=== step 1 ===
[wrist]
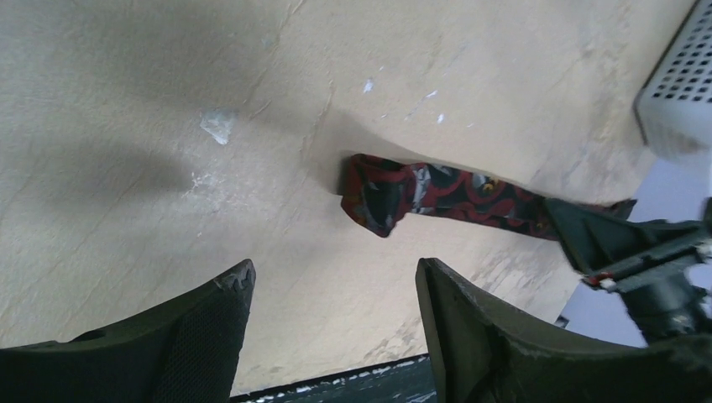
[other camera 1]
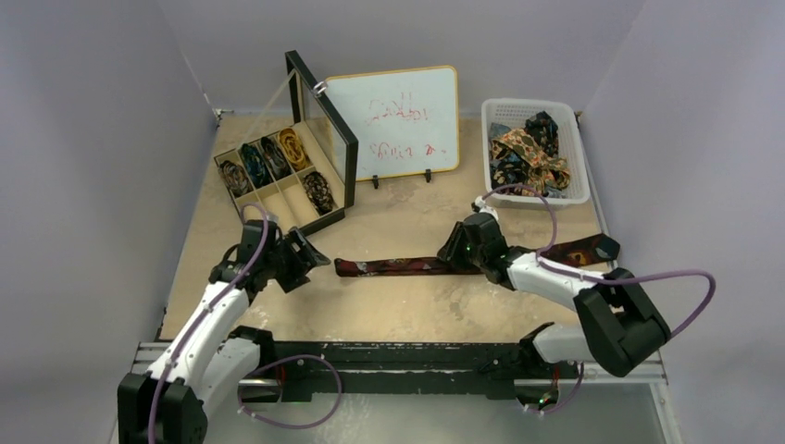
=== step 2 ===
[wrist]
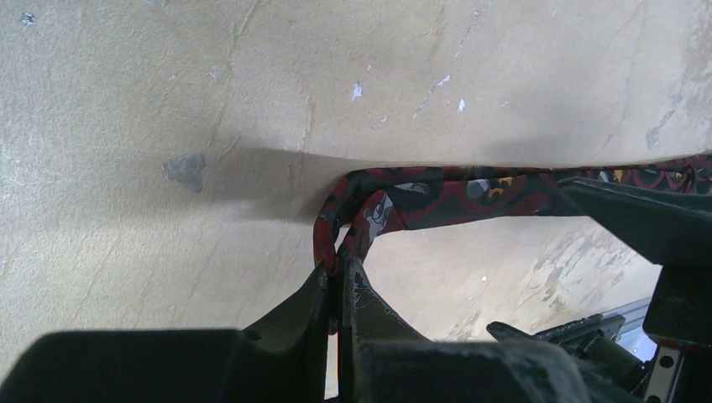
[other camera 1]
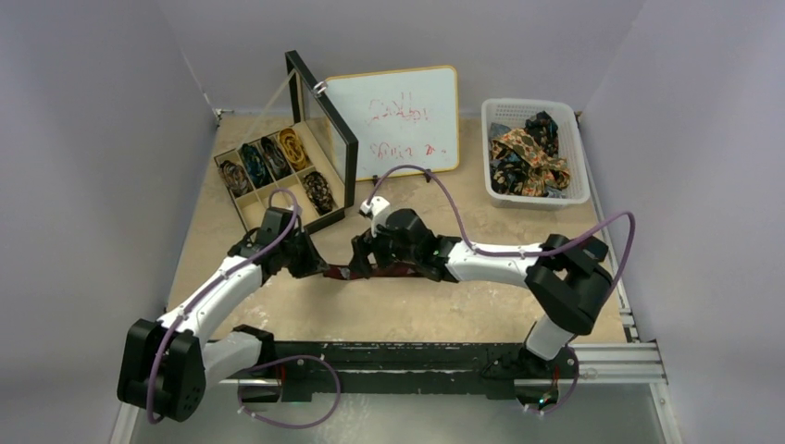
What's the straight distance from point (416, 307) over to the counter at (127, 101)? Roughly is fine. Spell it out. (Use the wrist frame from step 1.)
Two hundred ninety-three millimetres.
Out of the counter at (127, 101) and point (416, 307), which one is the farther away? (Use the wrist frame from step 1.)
Point (416, 307).
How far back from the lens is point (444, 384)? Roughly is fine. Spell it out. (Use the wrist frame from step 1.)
One hundred nineteen millimetres.
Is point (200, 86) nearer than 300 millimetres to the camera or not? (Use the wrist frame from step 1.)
Yes.
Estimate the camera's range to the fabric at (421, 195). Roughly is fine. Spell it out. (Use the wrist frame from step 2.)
Two hundred fourteen millimetres.
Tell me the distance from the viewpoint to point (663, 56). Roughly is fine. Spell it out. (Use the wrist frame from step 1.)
Four hundred fifty-six millimetres.
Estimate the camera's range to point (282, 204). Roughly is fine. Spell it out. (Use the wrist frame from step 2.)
One hundred eighty millimetres.
